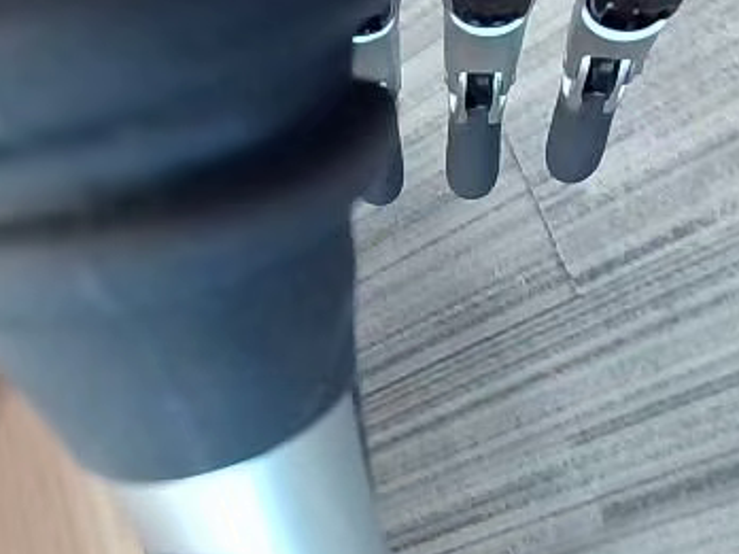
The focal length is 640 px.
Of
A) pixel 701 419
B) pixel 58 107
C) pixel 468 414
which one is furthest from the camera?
pixel 468 414

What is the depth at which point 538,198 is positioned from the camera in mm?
632

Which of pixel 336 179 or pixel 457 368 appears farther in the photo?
pixel 457 368

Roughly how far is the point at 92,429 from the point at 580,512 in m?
0.59

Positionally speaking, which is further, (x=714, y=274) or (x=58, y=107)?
(x=714, y=274)

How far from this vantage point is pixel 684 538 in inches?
20.67

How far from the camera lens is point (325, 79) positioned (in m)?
0.06

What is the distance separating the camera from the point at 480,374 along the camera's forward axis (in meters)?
0.63

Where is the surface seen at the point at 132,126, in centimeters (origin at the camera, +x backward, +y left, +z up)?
(-4.7, 1.6, 1.0)

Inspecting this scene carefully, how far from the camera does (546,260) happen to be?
61.8 cm

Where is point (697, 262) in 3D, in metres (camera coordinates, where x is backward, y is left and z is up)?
(-0.557, -0.285, 0.013)

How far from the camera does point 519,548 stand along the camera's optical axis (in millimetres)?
586

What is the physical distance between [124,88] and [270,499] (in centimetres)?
3.6

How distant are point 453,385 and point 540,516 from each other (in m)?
0.15

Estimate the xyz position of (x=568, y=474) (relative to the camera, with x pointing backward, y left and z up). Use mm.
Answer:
(-577, -181, -182)

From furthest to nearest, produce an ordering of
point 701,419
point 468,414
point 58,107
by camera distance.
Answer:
point 468,414 > point 701,419 > point 58,107

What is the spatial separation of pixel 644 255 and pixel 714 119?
0.429 ft

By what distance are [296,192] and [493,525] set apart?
24.03 inches

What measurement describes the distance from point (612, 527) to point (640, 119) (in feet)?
1.22

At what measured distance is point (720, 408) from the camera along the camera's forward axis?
1.737 ft

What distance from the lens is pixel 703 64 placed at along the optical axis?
58.3 centimetres

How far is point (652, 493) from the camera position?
1.780ft

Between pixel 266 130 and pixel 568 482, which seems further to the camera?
pixel 568 482
